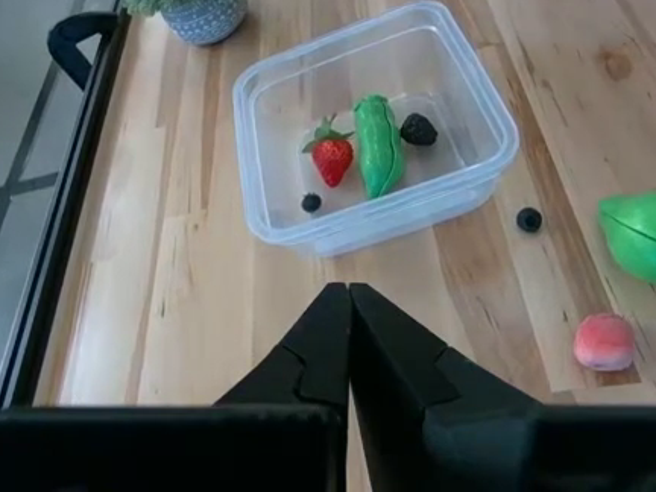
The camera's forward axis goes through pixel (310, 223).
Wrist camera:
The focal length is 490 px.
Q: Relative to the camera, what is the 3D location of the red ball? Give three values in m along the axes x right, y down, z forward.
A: (0.150, 0.056, 0.249)
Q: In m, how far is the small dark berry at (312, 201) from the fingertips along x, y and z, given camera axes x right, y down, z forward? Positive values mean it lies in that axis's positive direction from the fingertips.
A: (-0.009, -0.036, 0.259)
